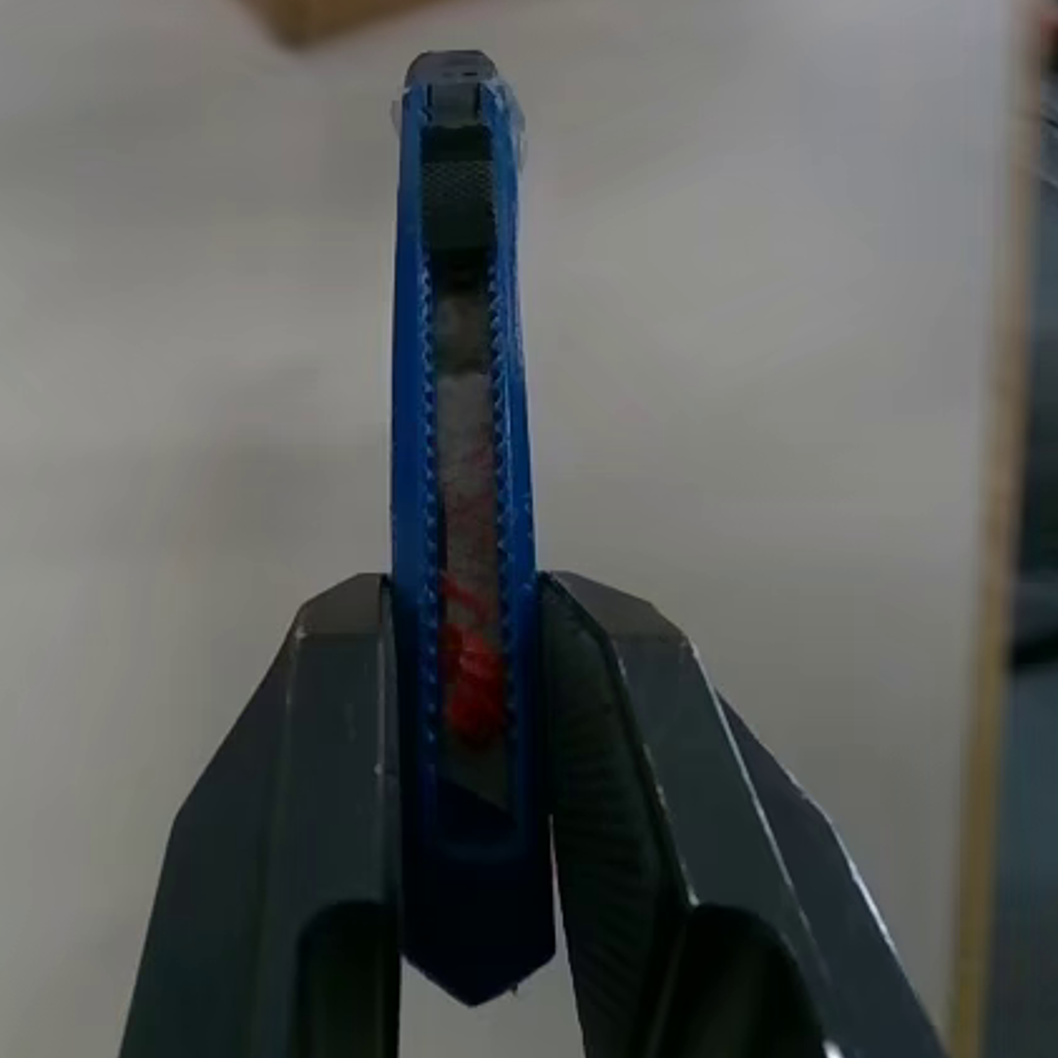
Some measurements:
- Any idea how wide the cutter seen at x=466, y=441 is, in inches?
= 0.5
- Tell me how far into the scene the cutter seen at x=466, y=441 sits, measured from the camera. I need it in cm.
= 9.9
